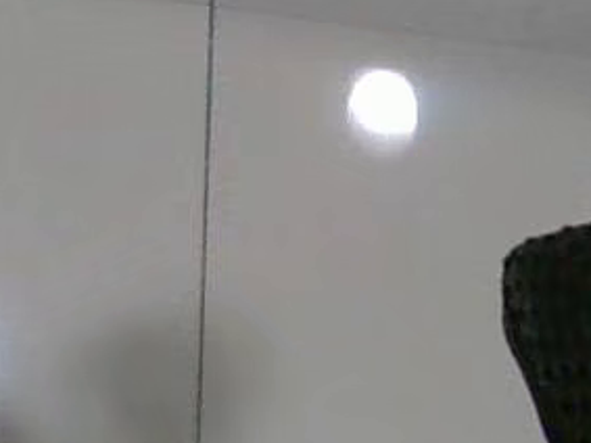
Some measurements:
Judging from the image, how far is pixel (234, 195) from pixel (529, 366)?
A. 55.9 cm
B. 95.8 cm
A
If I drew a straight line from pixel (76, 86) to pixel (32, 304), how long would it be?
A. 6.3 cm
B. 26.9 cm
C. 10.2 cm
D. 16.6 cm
D
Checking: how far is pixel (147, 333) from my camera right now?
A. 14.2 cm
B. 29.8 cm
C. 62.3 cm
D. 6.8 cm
C
